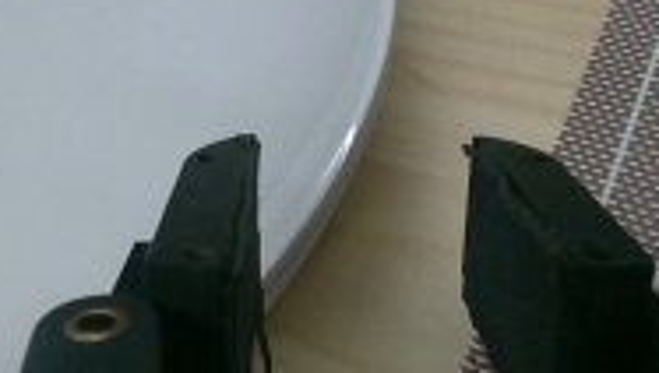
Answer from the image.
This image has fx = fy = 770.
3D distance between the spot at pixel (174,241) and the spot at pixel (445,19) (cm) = 12
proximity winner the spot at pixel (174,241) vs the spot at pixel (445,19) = spot at pixel (174,241)
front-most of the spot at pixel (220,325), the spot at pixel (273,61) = spot at pixel (220,325)
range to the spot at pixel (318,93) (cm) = 16
